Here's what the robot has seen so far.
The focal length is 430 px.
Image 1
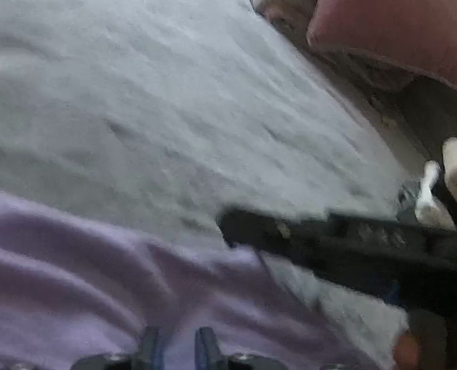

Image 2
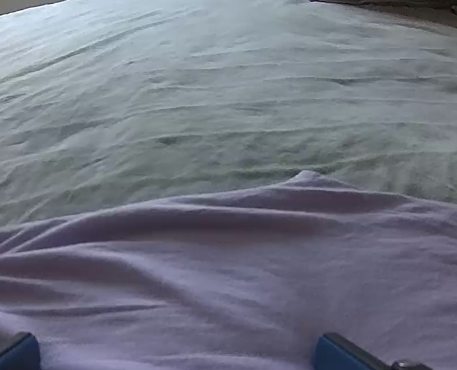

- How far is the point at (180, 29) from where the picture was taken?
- About 646 millimetres.
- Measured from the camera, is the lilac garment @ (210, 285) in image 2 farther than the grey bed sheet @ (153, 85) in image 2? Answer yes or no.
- No.
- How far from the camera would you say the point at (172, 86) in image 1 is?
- About 337 millimetres.
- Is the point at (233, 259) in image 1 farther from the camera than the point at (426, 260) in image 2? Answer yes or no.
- Yes.
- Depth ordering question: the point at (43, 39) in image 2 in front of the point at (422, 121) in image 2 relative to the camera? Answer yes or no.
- No.
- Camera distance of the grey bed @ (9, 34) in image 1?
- About 237 millimetres.
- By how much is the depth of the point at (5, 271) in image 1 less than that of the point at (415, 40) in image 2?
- 460 millimetres.
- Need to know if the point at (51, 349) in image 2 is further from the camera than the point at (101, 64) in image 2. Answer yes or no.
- No.
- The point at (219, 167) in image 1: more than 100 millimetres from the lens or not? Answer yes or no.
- Yes.
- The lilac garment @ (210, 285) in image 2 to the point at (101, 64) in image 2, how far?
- About 402 millimetres.
